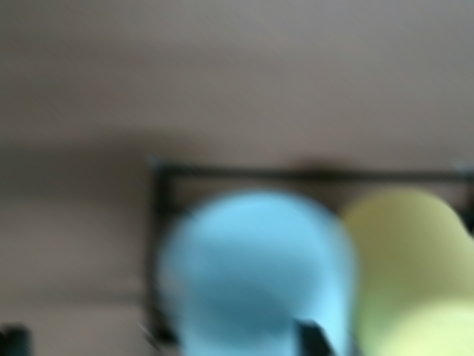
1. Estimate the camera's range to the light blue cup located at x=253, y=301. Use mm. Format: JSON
{"value_mm": 196}
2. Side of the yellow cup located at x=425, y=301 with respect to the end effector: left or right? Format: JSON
{"value": "right"}
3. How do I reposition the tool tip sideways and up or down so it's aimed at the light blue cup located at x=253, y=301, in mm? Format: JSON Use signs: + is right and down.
{"right_mm": 32, "down_mm": 0}
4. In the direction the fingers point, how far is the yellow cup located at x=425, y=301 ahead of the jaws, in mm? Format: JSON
{"value_mm": 37}
